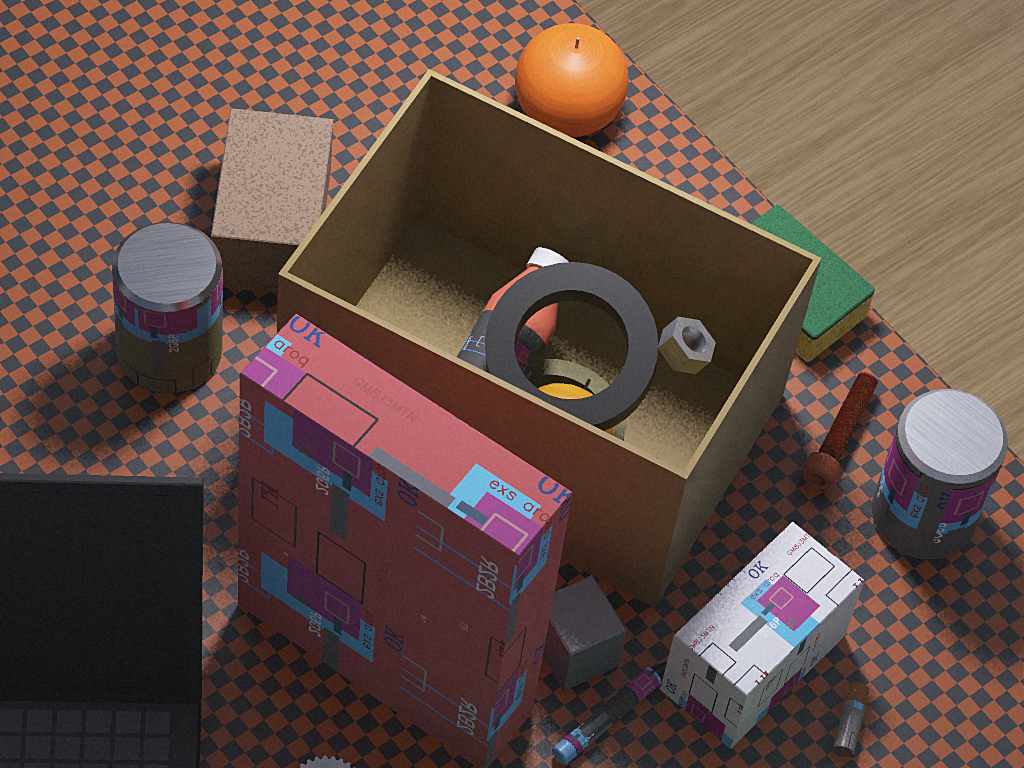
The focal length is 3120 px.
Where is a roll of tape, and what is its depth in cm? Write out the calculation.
Location: (595, 292)
Edges: (501, 298), (653, 374)
Apparent span = √((653 - 501)² + (374 - 298)²) = 170 px
Physical span ≈ 11.4 cm
Distance from the camera = focal length × physical span / apparent span = 3120 × 11.4 / 170 = 209.2 cm
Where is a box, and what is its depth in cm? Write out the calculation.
Location: (395, 540)
Edges: (239, 445), (544, 642)
Apparent span = √((544 - 239)² + (642 - 445)²) = 363 px
Physical span ≈ 22.9 cm
Distance from the camera = focal length × physical span / apparent span = 3120 × 22.9 / 363 = 196.8 cm
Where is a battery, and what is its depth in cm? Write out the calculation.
Location: (851, 719)
Edges: (842, 756), (860, 683)
Apparent span = √((860 - 842)² + (756 - 683)²) = 75 px
Physical span ≈ 5.2 cm
Distance from the camera = focal length × physical span / apparent span = 3120 × 5.2 / 75 = 216.3 cm
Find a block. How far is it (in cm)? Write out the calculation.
Location: (582, 634)
Edges: (544, 647), (616, 615)
Apparent span = √((616 - 544)² + (647 - 615)²) = 79 px
Physical span ≈ 5.4 cm
Distance from the camera = focal length × physical span / apparent span = 3120 × 5.4 / 79 = 213.3 cm
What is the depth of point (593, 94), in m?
2.27
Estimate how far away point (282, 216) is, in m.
2.19
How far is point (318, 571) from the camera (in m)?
1.98
